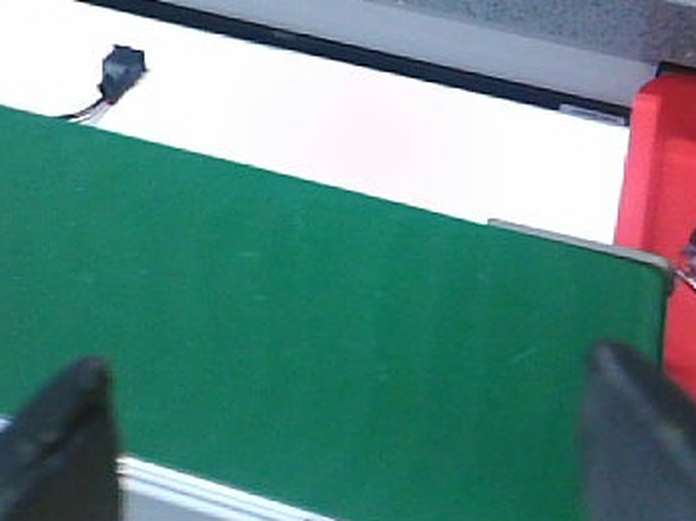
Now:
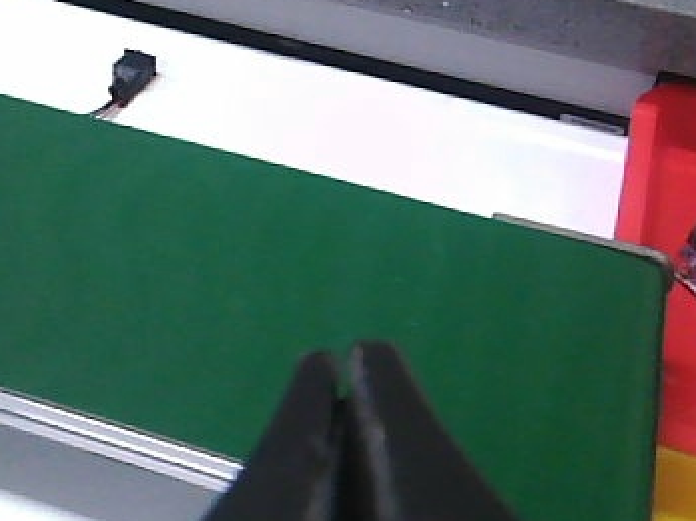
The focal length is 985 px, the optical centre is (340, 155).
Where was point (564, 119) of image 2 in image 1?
[564, 109]
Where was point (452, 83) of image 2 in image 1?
[447, 73]
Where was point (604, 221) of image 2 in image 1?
[604, 218]
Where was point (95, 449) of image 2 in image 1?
hidden
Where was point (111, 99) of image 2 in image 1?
[100, 96]
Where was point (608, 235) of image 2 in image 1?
[608, 238]
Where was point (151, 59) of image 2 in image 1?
[139, 54]
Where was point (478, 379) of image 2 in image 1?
[472, 396]
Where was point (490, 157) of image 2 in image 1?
[487, 151]
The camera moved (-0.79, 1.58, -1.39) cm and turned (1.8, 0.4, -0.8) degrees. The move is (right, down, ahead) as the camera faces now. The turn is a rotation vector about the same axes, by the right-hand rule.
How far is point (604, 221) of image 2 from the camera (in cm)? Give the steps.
In image 1: (604, 218)
Lens distortion: small
Without the rotation = (604, 218) rotated by (-1.8, -0.4, 0.8) degrees = (596, 253)
Parallax in y = 253 − 221 = 32 px
Pixels from centre = 253 − 155 = 98 px
Depth = (focal length × move down − pixels from centre × move ahead) / parallax = (985 × 1.58 − 98 × (-1.39)) / 32 = (1556.3 − (-136.22)) / 32 = 1692.52 / 32 = 52.9 cm
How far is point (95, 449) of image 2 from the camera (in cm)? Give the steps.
In image 1: hidden, so can't triangulate
Depth ≈ 35.4 cm
